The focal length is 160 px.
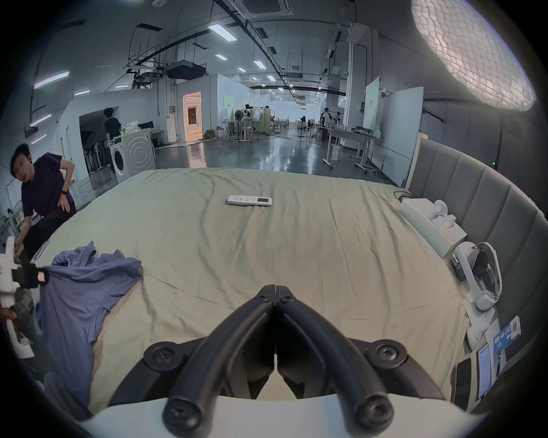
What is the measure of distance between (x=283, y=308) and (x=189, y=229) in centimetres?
42.7

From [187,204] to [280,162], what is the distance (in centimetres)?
273.8

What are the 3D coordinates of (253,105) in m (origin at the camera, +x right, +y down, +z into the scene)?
(-0.823, -4.692, 5.602)

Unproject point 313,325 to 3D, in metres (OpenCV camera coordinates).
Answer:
(0.018, 0.048, 0.062)

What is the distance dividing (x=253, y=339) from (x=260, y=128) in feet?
22.641

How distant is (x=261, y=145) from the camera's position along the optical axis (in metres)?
4.503

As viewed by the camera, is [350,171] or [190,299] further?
[350,171]

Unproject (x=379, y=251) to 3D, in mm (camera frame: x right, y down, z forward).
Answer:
(287, 88, 378)

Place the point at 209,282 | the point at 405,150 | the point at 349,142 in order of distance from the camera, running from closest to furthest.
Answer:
1. the point at 209,282
2. the point at 405,150
3. the point at 349,142

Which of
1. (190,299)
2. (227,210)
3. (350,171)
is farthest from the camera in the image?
(350,171)

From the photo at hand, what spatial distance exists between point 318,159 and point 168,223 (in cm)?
349.0

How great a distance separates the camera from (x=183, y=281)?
28.6 centimetres

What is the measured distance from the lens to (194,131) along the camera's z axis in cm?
608.9

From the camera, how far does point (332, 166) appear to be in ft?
9.155

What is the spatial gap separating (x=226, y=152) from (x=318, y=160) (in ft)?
7.447

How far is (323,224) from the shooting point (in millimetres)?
477

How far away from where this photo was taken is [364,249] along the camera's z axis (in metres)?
0.386

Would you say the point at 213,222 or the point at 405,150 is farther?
the point at 405,150

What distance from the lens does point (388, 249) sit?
38.3 cm

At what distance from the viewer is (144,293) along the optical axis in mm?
242

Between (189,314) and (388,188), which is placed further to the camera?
(388,188)

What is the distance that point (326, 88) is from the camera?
513.7 centimetres

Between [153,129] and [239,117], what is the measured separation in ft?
12.840
